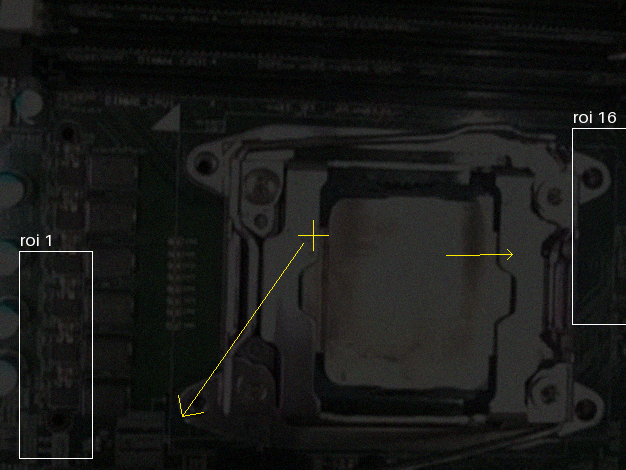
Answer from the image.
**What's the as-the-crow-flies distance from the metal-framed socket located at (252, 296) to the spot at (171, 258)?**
About 2.1 centimetres.

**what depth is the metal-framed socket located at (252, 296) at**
About 17.7 centimetres.

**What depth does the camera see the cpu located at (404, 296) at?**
About 18.1 centimetres.

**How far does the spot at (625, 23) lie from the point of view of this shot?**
About 19.1 centimetres.

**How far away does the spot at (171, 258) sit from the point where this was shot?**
About 17.7 centimetres.

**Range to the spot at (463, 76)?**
About 18.7 centimetres.

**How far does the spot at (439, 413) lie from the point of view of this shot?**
About 18.6 centimetres.

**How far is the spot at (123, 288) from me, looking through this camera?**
About 17.2 centimetres.

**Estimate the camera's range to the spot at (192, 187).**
About 17.8 centimetres.

